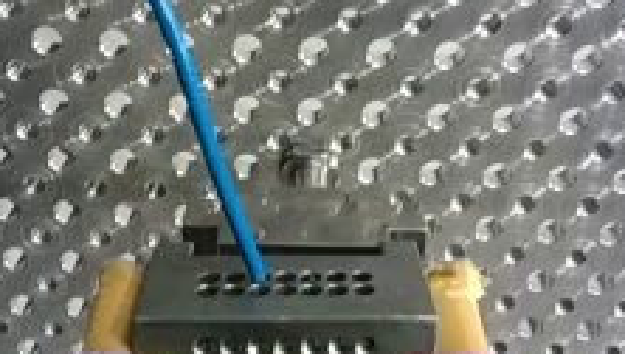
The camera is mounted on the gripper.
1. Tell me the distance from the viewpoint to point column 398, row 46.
26.4 cm
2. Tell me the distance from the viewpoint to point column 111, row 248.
29.9 cm
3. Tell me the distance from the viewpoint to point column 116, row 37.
26.4 cm
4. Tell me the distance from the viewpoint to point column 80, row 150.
28.0 cm
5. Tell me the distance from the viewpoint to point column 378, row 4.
25.7 cm
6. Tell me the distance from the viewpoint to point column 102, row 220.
29.3 cm
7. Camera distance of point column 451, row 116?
27.7 cm
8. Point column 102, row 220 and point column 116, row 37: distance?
6.7 cm
